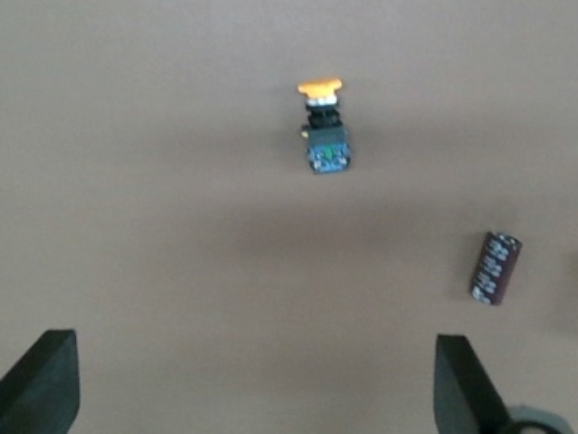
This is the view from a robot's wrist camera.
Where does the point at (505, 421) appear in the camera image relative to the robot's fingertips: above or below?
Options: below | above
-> below
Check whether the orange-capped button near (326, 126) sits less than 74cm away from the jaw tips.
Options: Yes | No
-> Yes
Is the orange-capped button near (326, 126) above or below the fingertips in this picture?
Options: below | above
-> above
